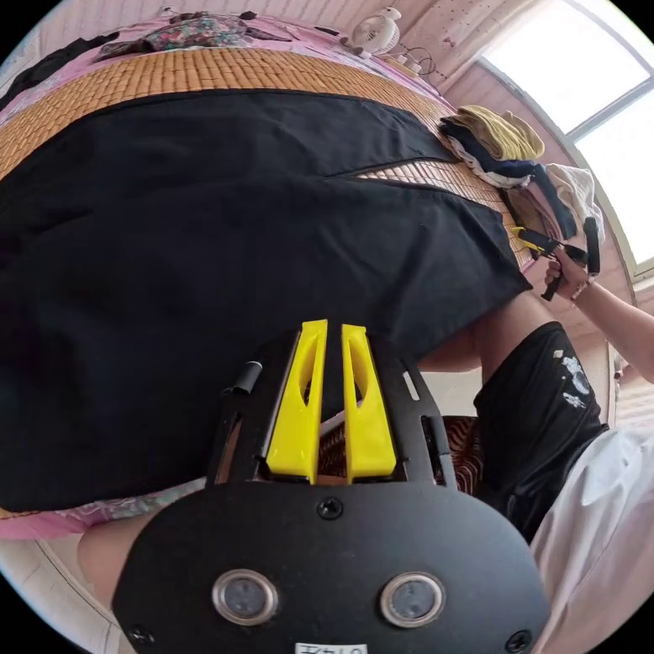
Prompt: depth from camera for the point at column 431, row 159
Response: The camera is 0.416 m from the point at column 431, row 159.

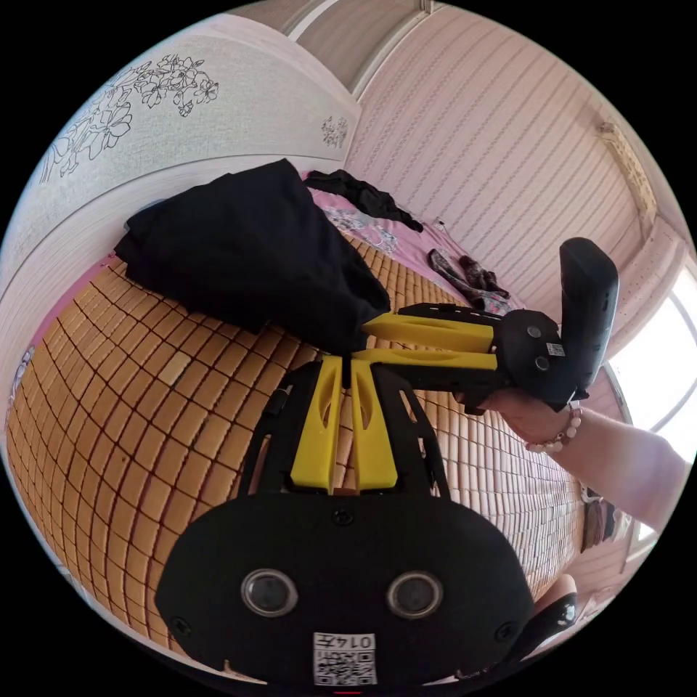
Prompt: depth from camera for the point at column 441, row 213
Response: The camera is 1.220 m from the point at column 441, row 213.

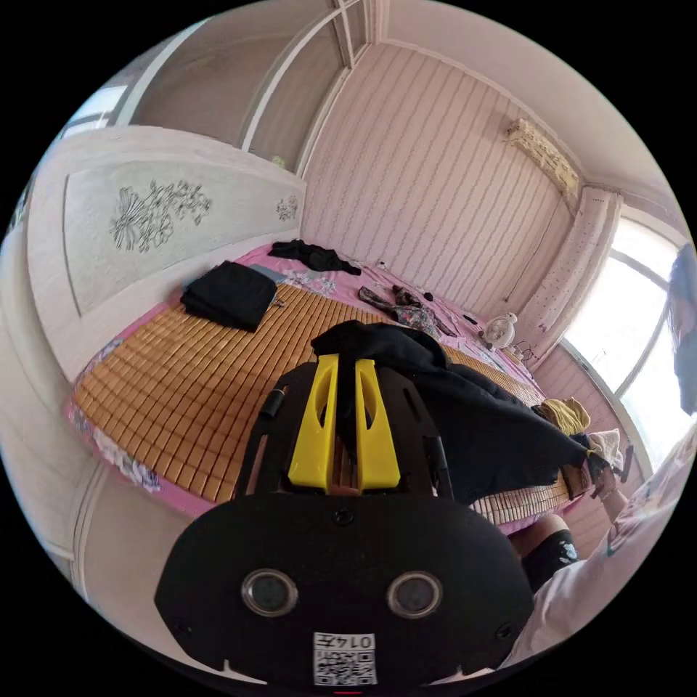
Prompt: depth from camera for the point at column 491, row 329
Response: The camera is 1.323 m from the point at column 491, row 329.

